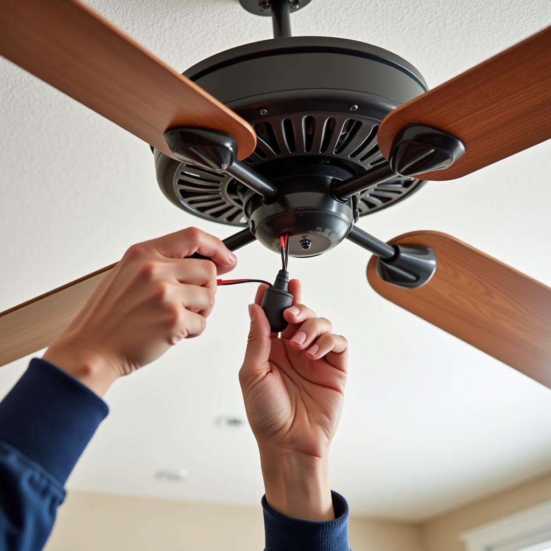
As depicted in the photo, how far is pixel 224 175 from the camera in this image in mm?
695

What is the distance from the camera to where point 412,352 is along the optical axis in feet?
6.32

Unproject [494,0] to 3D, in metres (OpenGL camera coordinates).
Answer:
(0.31, 0.39, -0.90)

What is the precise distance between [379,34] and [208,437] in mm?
1814

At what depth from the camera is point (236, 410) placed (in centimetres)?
222

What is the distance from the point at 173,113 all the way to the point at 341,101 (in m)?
0.18

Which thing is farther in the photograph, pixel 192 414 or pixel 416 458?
pixel 416 458

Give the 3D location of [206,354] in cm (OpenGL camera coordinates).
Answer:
(-20, -23, -186)

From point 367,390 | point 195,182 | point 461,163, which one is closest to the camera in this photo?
point 461,163

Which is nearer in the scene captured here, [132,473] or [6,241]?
[6,241]

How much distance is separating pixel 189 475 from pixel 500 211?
1.91 metres

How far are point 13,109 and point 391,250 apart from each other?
2.20 feet

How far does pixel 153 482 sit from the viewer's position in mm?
2826

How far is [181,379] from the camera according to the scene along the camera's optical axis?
201 centimetres

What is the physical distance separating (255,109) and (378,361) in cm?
147

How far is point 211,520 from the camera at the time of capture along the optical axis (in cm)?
309

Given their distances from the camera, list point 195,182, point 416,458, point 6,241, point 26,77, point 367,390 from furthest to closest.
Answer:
1. point 416,458
2. point 367,390
3. point 6,241
4. point 26,77
5. point 195,182

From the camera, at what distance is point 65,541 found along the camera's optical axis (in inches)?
111

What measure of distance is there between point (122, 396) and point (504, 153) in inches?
68.4

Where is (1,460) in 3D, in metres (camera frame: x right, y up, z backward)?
(-0.16, -0.11, -0.37)

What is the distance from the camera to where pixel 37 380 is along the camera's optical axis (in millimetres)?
414

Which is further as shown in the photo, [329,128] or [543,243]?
[543,243]

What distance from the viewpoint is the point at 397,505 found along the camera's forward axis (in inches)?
126
